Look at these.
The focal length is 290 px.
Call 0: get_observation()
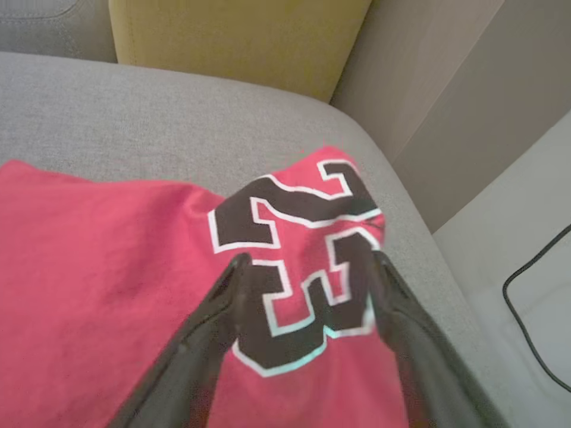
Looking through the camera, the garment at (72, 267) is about 13.7cm away.
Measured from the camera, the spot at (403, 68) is 36.2cm away.
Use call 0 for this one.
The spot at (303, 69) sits 41.8cm from the camera.
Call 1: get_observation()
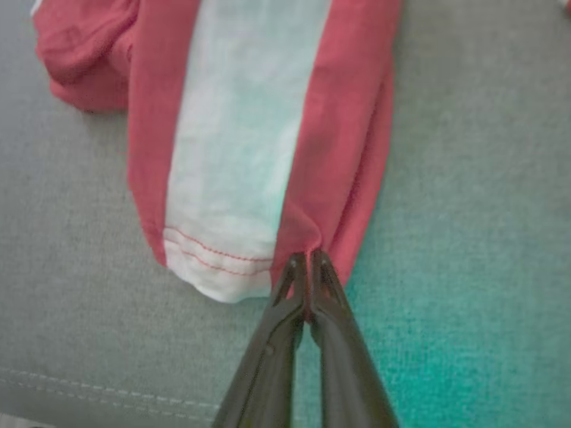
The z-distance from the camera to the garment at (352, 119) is 10.3cm.
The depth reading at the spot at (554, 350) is 8.2cm.
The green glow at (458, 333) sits 9.2cm from the camera.
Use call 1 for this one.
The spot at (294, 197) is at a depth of 10.0cm.
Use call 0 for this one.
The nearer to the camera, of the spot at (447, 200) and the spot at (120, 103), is the spot at (120, 103).
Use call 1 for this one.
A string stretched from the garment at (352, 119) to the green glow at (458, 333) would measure 8.2cm.
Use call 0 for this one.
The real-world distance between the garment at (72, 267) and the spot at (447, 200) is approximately 53.4cm.
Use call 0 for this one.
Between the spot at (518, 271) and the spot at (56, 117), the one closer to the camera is the spot at (56, 117).
